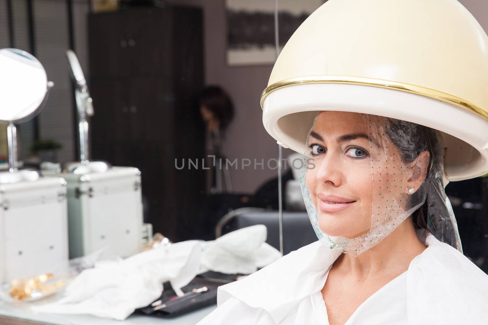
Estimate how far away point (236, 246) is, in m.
1.904
